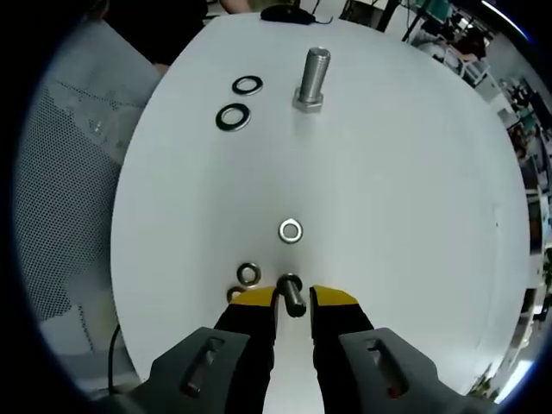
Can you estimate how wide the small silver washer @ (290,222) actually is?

0.019 metres

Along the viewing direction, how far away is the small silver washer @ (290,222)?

0.145 metres

